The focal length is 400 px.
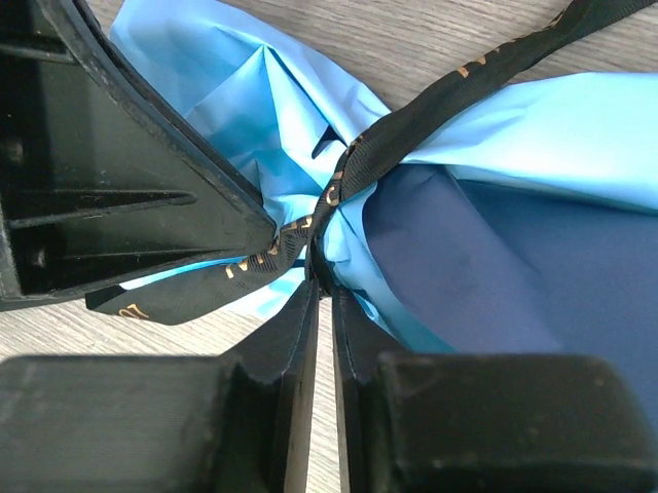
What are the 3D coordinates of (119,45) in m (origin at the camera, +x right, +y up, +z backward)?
(-0.084, 0.080, -0.159)

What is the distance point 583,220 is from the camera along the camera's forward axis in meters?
0.12

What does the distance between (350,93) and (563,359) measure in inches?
5.17

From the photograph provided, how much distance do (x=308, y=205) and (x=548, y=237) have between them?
0.08 m

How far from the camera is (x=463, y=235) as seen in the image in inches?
4.49

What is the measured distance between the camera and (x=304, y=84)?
5.22 inches

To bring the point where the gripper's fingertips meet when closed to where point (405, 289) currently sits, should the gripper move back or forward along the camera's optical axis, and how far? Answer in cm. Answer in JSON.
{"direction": "back", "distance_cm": 3.5}

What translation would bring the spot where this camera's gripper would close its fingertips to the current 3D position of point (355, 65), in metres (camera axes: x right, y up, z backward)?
(0.013, 0.096, -0.023)

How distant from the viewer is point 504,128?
0.12 metres

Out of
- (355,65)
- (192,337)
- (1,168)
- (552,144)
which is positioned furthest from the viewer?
(192,337)

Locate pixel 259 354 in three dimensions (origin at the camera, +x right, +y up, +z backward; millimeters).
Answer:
(-14, -22, -81)

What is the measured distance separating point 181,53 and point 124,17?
1.13 inches

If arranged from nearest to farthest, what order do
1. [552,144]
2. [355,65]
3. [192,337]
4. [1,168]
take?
[1,168] → [552,144] → [355,65] → [192,337]

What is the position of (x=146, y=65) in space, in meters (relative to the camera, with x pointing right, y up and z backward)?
(-0.075, 0.073, -0.162)

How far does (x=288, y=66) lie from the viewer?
0.435 ft

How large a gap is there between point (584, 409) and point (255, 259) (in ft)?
0.42

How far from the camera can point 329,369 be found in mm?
197

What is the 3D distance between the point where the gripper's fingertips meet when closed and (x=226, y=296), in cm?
4.1

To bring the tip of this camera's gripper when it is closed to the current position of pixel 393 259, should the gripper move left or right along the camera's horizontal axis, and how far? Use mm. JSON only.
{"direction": "right", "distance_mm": 21}

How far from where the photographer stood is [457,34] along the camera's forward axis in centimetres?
16.0

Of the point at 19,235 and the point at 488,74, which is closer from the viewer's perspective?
the point at 19,235

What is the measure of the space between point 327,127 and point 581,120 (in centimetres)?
7.5

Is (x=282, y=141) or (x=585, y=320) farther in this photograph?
(x=282, y=141)

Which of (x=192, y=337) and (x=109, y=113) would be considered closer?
(x=109, y=113)

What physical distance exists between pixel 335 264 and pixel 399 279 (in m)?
0.03

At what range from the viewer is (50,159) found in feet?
0.34

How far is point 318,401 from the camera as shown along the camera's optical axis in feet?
0.66
